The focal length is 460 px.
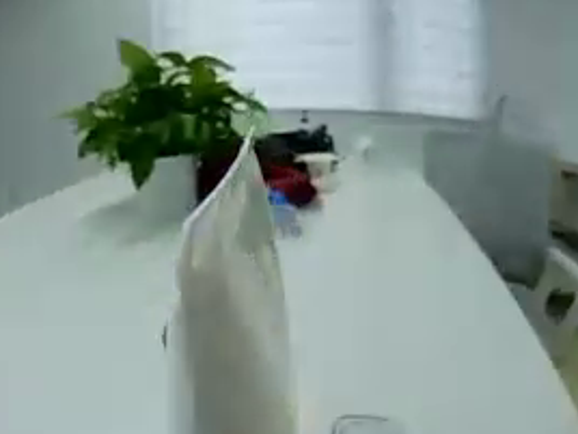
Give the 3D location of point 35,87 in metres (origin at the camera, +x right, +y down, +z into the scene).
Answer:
(-1.348, -0.810, 2.211)

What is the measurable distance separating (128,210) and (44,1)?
192.9cm

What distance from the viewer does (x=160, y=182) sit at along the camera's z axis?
0.871 metres

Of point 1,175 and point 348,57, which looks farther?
point 1,175

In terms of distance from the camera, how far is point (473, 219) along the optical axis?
141.8cm

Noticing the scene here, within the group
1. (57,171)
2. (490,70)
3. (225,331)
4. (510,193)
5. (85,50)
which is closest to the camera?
(225,331)

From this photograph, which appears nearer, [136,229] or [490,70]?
[136,229]

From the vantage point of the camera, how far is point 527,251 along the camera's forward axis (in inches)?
55.31

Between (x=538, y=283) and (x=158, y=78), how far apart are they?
134.4 cm

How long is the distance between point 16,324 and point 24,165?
224.6 centimetres

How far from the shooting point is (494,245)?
1422 millimetres

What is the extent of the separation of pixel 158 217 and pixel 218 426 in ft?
2.825

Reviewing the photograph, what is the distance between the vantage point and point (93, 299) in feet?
1.762

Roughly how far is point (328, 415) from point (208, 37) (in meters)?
2.140

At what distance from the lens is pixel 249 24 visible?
212.2cm

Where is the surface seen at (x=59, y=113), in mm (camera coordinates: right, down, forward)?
(-1216, -637, 2259)

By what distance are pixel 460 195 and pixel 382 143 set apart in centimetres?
61.4

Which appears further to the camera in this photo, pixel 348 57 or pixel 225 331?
pixel 348 57

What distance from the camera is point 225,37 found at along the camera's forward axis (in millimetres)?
2140

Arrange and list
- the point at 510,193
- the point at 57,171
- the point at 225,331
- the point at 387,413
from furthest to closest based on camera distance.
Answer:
the point at 57,171 > the point at 510,193 > the point at 387,413 > the point at 225,331

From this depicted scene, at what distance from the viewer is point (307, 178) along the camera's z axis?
37.52 inches

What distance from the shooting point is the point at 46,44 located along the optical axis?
7.072ft

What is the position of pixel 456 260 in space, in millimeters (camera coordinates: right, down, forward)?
(258, 55, 673)
